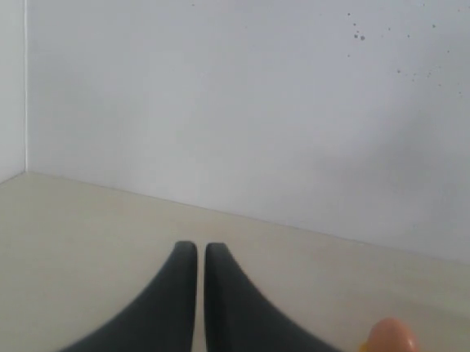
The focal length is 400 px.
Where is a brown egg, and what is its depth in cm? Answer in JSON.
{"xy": [391, 343], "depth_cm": 36.7}
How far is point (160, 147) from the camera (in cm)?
70.7
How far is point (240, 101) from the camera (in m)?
0.645
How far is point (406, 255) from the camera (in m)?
0.659
